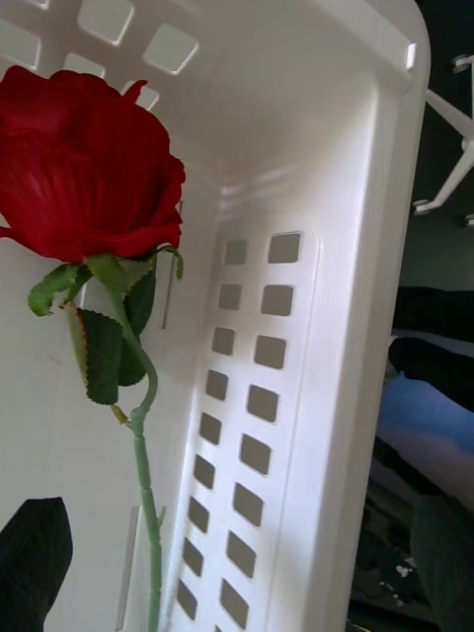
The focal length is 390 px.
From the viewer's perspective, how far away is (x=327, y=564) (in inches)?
6.26

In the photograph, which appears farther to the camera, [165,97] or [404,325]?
[404,325]

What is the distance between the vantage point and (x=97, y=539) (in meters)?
0.212

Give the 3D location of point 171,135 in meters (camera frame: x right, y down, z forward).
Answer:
(-0.032, -0.097, 0.207)

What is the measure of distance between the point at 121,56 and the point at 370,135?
105 millimetres

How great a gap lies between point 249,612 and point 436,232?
1.772 metres

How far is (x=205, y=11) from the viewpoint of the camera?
0.131 metres

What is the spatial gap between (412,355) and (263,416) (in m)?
1.404

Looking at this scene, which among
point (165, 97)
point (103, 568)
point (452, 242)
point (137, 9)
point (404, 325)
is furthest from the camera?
point (452, 242)

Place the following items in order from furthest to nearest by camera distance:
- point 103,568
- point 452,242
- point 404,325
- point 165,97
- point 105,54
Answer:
point 452,242 → point 404,325 → point 103,568 → point 165,97 → point 105,54

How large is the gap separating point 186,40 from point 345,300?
0.116m

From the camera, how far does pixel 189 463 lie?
0.759 ft

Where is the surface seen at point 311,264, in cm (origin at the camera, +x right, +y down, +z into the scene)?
(3.5, -2.4, 17.2)

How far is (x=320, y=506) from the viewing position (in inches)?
6.08

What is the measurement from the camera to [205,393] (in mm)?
225

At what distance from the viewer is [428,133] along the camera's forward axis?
5.051 feet

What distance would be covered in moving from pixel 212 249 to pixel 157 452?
125mm

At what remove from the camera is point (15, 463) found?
0.189m

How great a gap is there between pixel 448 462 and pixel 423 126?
1.447 metres

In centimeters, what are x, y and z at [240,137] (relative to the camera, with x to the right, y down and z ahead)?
(0.4, -9.3, 20.1)

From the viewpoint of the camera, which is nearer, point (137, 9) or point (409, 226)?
point (137, 9)

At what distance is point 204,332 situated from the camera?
0.766ft

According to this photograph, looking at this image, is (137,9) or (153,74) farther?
(153,74)
